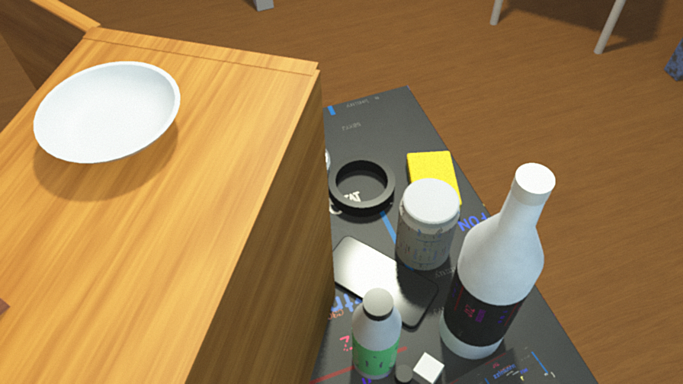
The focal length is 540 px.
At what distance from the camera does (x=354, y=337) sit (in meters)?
0.566

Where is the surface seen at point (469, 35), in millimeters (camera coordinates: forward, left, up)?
(1963, -467, 573)

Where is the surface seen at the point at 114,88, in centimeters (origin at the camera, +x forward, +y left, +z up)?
(37.8, 16.0, 7.3)

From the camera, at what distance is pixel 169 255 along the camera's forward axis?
0.304 m

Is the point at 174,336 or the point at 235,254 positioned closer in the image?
the point at 174,336

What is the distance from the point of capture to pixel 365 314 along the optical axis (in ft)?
1.714

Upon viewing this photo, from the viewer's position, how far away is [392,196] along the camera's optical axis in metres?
0.771

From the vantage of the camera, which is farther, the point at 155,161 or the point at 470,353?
the point at 470,353

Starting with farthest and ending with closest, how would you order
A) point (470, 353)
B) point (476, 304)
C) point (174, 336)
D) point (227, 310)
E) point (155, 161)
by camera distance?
point (470, 353), point (476, 304), point (155, 161), point (227, 310), point (174, 336)

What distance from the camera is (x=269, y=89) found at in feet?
1.262

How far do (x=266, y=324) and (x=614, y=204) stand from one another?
54.37 inches

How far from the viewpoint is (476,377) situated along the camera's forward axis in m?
0.600

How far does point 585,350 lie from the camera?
125.6 cm

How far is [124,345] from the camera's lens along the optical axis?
0.896 ft

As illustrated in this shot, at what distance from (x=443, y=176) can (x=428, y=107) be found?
3.336 ft

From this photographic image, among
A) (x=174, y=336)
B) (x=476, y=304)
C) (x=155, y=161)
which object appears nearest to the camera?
(x=174, y=336)

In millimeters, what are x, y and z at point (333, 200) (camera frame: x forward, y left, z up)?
(772, 12, -13)

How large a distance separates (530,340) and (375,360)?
0.208 metres

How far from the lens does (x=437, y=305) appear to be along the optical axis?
682 millimetres

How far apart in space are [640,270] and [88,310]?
142.3 cm

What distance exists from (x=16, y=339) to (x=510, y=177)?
57.19 inches

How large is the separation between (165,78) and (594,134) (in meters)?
1.580
